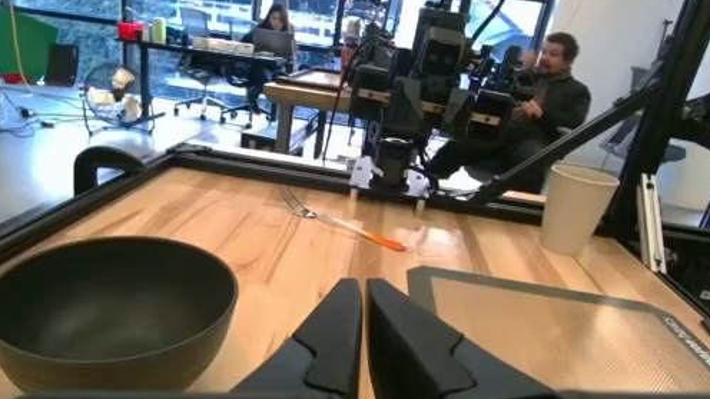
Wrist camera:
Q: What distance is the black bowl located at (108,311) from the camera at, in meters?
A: 0.342 meters.
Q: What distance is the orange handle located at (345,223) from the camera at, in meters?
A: 0.646 meters.
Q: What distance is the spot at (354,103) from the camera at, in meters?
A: 0.583 meters.
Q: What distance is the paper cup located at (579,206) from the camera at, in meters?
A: 0.637 meters.
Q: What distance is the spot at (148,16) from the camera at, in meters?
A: 4.588 meters.
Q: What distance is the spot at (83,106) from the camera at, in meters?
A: 4.324 meters.
